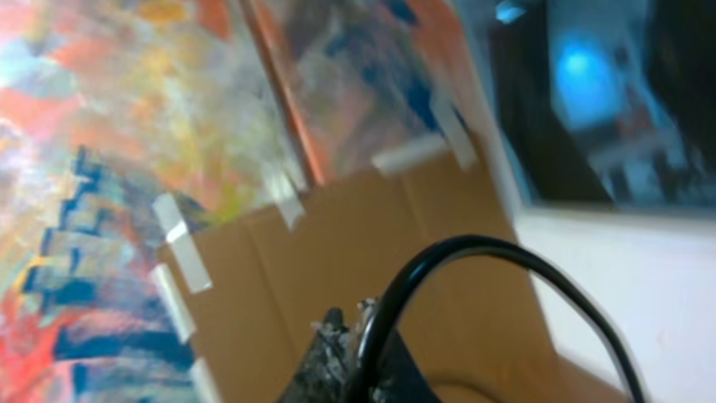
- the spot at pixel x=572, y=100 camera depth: 787 mm
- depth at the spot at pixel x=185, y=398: 910 mm
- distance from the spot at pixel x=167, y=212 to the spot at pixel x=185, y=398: 427 mm
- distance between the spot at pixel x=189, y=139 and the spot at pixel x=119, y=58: 270 mm
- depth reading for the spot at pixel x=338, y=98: 1055 mm
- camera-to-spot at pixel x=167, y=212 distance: 958 mm
